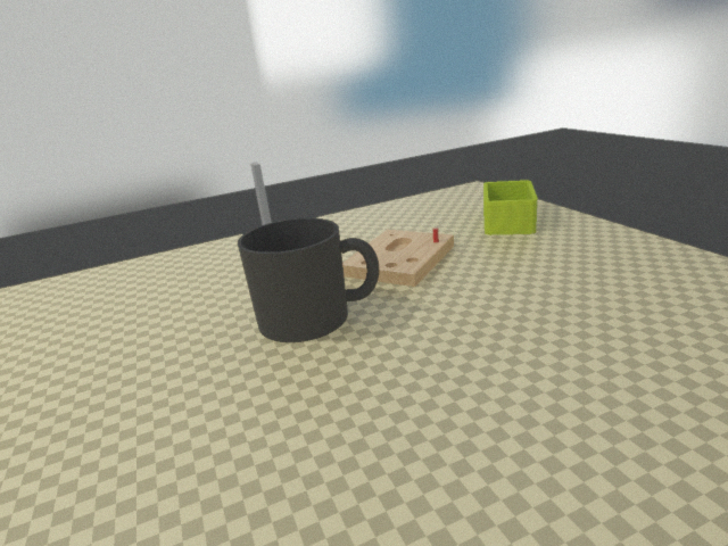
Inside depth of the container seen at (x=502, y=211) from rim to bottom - 3 centimetres
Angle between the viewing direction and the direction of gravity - 66 degrees
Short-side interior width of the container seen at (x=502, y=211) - 4 centimetres
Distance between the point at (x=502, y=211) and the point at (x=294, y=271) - 26 centimetres
